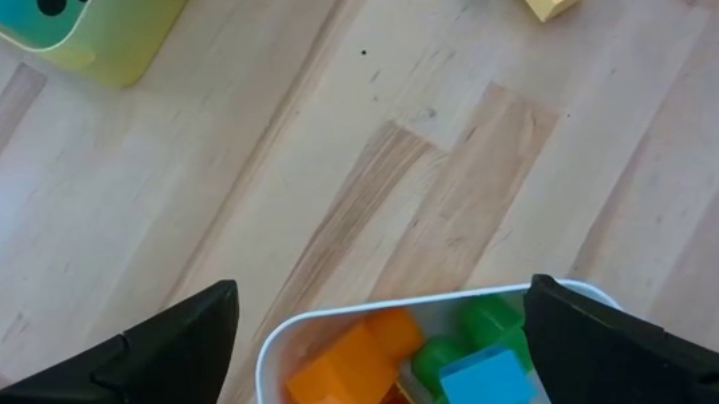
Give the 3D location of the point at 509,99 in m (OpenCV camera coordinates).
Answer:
(0.084, -0.058, 0.250)

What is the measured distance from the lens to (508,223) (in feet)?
0.79

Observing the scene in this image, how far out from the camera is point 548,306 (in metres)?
0.09

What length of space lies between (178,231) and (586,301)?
22.0cm

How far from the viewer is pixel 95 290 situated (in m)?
0.24

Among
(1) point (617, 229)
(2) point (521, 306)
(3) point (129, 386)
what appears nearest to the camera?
(3) point (129, 386)

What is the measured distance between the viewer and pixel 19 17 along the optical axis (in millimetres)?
199

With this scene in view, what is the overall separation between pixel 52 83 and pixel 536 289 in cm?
30.0

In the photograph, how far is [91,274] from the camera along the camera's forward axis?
0.25 meters

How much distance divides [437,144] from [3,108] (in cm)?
27.2

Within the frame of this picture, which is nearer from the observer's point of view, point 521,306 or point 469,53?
point 521,306

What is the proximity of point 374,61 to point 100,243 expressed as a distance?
19.6 cm

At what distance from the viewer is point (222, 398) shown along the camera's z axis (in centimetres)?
23.5

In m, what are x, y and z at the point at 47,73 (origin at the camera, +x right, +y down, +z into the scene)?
(-0.197, -0.081, 0.263)

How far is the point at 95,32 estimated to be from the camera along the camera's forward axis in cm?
20.7

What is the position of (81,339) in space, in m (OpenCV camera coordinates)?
(-0.165, 0.082, 0.242)

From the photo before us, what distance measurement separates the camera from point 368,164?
24.8 centimetres

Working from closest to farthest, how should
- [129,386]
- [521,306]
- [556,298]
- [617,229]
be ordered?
[129,386], [556,298], [521,306], [617,229]

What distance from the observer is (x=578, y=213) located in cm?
24.1

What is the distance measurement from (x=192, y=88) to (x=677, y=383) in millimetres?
262

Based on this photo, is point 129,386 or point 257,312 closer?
point 129,386

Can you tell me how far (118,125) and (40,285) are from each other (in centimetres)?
10.8

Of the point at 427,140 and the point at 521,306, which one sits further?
the point at 427,140
